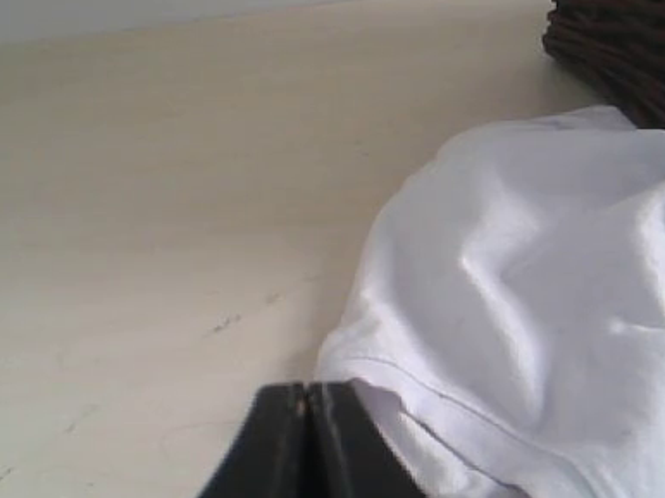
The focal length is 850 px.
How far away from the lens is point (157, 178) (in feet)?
1.575

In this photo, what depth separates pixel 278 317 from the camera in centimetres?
37.9

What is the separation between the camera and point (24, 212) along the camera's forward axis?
0.462 m

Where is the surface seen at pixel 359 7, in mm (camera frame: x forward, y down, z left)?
(650, -186, -21)

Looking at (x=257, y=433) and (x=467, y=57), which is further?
(x=467, y=57)

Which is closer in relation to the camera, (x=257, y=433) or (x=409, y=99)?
(x=257, y=433)

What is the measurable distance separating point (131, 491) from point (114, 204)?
19.5cm

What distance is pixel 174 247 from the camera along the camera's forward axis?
427 mm

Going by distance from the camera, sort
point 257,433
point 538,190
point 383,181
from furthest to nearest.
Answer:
1. point 383,181
2. point 538,190
3. point 257,433

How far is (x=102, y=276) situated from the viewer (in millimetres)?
413

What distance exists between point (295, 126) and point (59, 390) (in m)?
0.227

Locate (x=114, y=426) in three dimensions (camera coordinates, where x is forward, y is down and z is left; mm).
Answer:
(336, 70, 87)

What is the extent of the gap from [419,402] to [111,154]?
276mm

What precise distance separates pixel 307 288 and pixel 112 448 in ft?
0.374

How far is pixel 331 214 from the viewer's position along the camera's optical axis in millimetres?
438

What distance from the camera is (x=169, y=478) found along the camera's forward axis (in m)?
0.315

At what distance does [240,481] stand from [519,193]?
299 mm

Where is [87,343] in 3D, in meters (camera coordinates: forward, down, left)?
(0.375, 0.042, 0.109)

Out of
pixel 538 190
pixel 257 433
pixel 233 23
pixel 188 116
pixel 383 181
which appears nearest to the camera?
pixel 257 433

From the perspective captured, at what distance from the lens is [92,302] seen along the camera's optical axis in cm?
39.8

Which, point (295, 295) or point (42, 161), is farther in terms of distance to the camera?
point (42, 161)

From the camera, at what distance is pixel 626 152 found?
0.367m

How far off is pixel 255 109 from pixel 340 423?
449 millimetres
